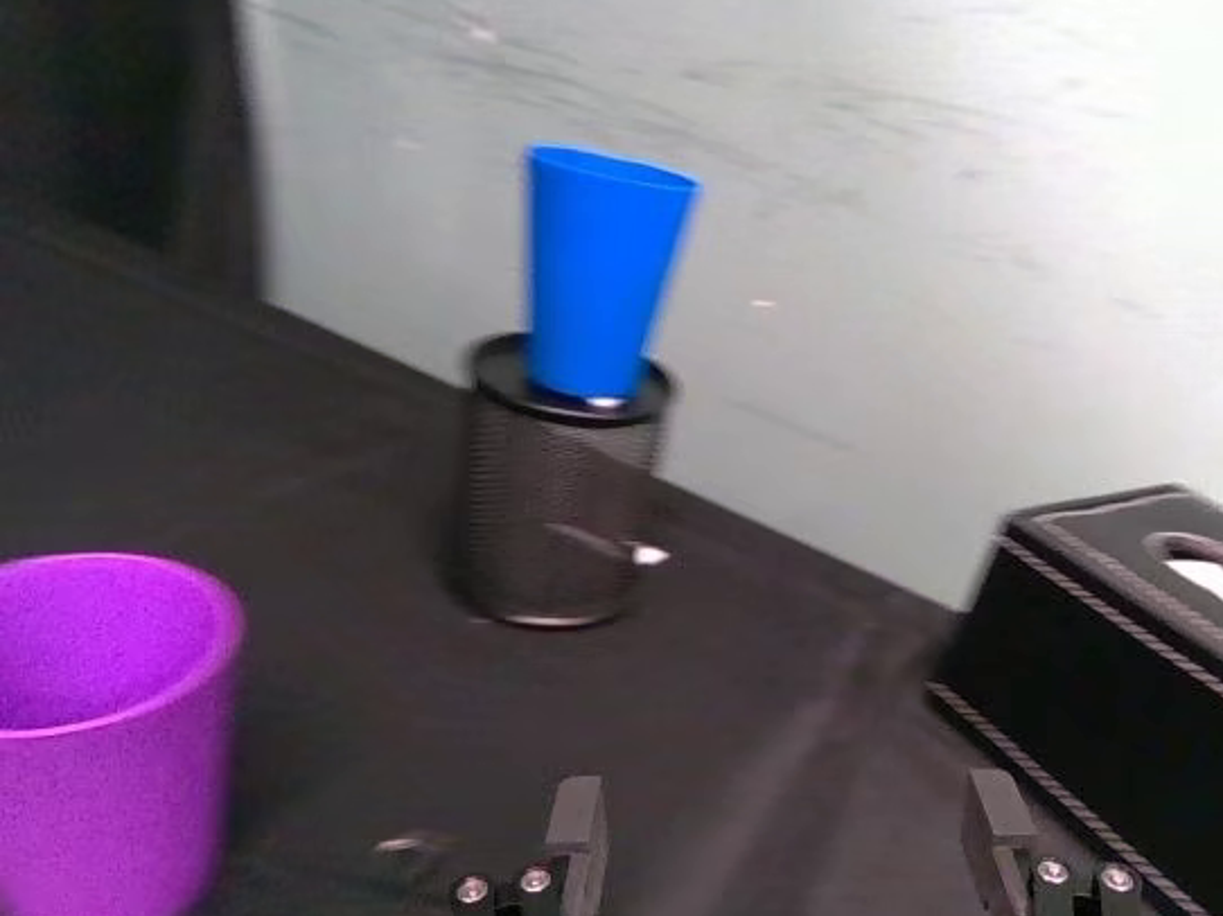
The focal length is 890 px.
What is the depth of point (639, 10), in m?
0.69
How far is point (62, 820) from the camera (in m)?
0.18
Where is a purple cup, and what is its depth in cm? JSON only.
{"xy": [118, 644], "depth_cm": 22.3}
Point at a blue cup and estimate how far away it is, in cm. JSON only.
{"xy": [610, 215], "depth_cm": 29.8}
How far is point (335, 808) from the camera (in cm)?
26.6
